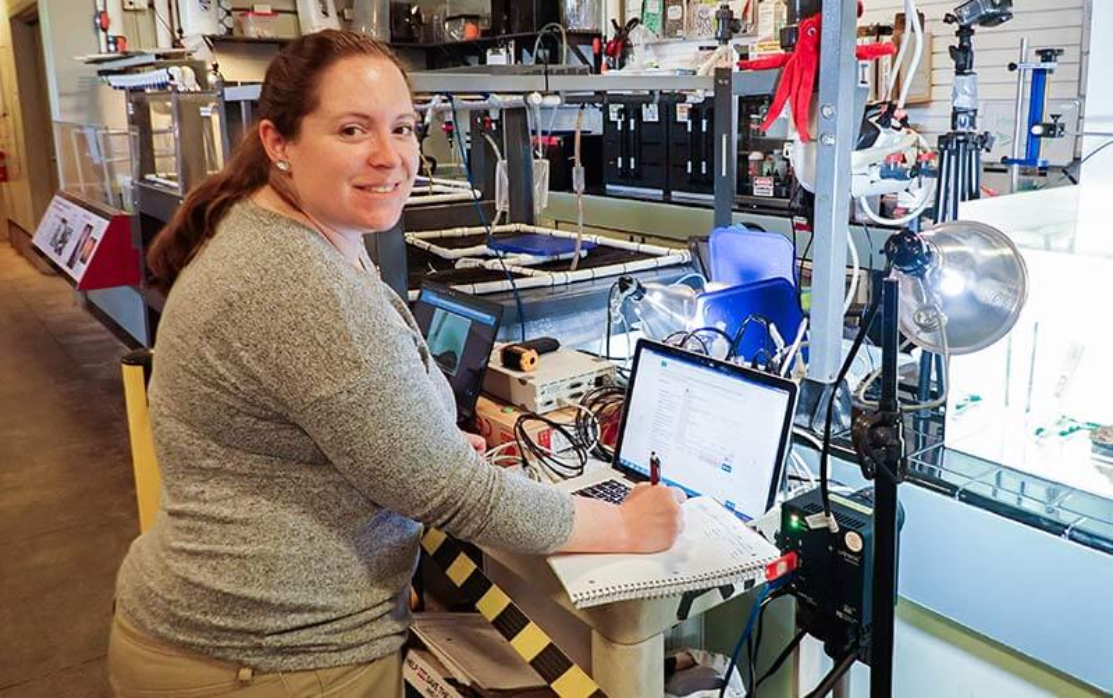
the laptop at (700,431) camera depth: 2.2 m
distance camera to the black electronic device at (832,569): 2.0 m
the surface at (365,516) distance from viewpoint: 1.9 m
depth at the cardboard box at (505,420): 2.6 m
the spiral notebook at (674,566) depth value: 1.9 m
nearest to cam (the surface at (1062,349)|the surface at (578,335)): the surface at (1062,349)
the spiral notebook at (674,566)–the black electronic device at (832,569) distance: 0.2 m
